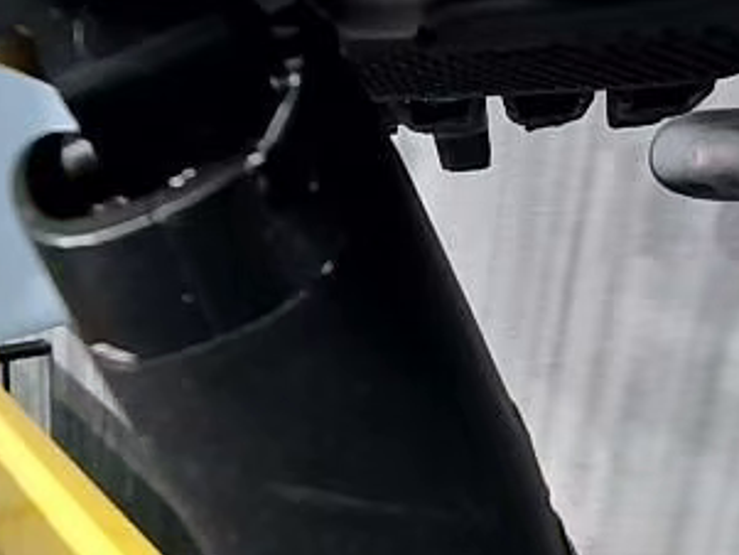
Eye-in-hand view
Is pixel 239,531 nearer the camera than pixel 583,426, or is it the reverse? Reply in plain English.

The closer one is pixel 239,531.

Tell me how far into the scene pixel 232,389 sits, measured from the camera. Reply in plain English.

73 millimetres, roughly.

Quick one: depth of pixel 369,30? Reply in plain English.

67 millimetres.

Between pixel 673,254 and pixel 342,536, what's the distance? Reply in plain English.

It's about 582 millimetres.

the depth at pixel 342,536? Reply in plain English.

The depth is 82 millimetres.

Which is closer to the camera if you compare pixel 467,354 and pixel 673,254? Reply in plain English.

Pixel 467,354 sits closer.

Can you measure pixel 583,426 to pixel 232,389? Reply in plain English.

Approximately 669 millimetres.

